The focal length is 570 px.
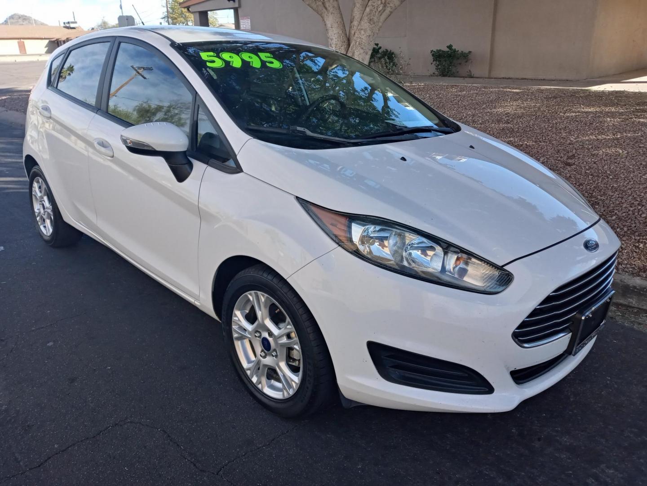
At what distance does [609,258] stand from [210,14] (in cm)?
3480

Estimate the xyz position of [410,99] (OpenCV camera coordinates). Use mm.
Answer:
(624, -1028, 4059)

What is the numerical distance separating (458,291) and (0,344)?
2865mm

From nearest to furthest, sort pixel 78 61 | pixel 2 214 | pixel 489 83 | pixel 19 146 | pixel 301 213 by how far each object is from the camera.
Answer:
1. pixel 301 213
2. pixel 78 61
3. pixel 2 214
4. pixel 19 146
5. pixel 489 83

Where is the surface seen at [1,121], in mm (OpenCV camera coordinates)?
(-7318, -2749, 12828)

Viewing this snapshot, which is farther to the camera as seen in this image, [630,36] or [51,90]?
[630,36]

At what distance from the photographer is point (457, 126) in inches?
151

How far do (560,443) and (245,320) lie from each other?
1.60 meters

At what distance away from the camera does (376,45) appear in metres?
20.0

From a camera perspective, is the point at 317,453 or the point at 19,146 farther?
the point at 19,146

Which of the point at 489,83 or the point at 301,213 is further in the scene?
the point at 489,83

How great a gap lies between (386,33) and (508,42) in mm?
4879

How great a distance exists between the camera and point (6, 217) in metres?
5.82

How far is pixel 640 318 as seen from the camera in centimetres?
377

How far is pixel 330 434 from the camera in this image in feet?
8.89

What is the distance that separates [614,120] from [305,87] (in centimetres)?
706

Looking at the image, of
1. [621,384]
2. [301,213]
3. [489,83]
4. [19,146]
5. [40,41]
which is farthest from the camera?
[40,41]

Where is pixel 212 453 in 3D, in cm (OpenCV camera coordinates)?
(-50, 96, 258)

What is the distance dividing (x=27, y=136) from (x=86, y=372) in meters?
2.60

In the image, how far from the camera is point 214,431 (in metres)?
2.72

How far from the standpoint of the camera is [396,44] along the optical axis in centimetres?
1986

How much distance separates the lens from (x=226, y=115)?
294 centimetres

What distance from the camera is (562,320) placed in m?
2.41
